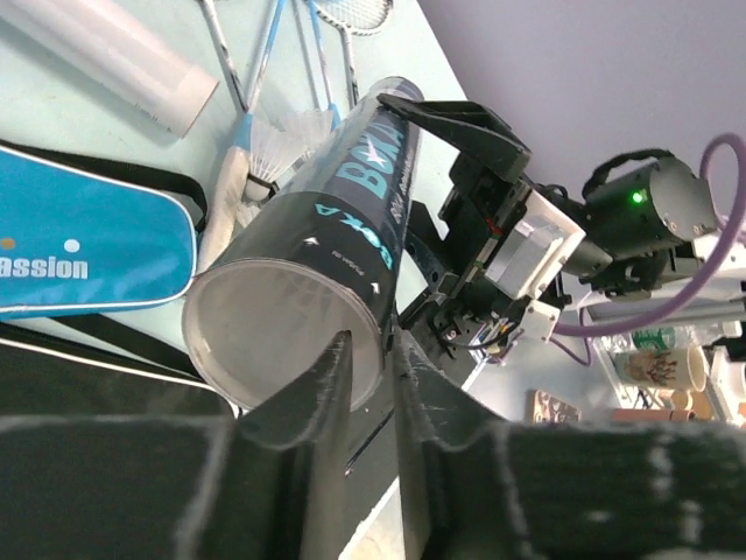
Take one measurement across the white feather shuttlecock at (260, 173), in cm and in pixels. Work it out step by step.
Real size ≈ 7.5 cm
Opposite edges: (249, 198), (281, 131)
Size in the image = √((281 − 249)² + (198 − 131)²) = 74 px
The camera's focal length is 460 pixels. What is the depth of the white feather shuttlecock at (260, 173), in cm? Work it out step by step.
Distance from the camera = focal length × real size ÷ size in the image = 460 × 7.5 ÷ 74 = 46.6 cm
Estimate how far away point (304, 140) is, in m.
0.50
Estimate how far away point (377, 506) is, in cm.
51.2
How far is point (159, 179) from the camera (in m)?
0.42
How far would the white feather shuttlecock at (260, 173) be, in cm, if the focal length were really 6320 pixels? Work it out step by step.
Distance from the camera = focal length × real size ÷ size in the image = 6320 × 7.5 ÷ 74 = 640.5 cm
